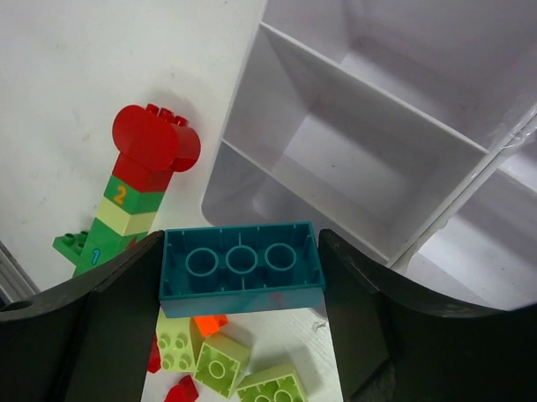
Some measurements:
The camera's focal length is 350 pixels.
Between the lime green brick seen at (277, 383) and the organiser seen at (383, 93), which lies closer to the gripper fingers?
organiser
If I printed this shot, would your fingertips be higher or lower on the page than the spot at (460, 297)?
higher
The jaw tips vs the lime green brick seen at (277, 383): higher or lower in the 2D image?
higher
